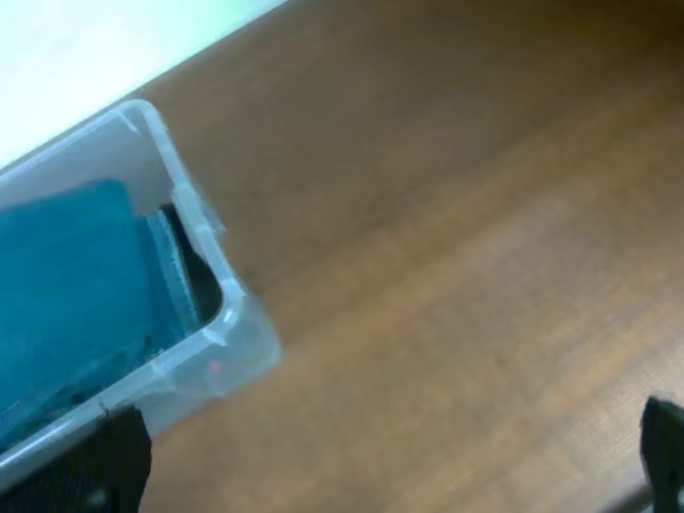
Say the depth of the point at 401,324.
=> Roughly 44.7 cm from the viewpoint.
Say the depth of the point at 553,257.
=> Roughly 43.6 cm from the viewpoint.
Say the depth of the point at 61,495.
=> Roughly 7.5 cm from the viewpoint.
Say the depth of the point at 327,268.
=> Roughly 49.6 cm from the viewpoint.
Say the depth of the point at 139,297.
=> Roughly 40.9 cm from the viewpoint.
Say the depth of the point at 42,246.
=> Roughly 44.3 cm from the viewpoint.
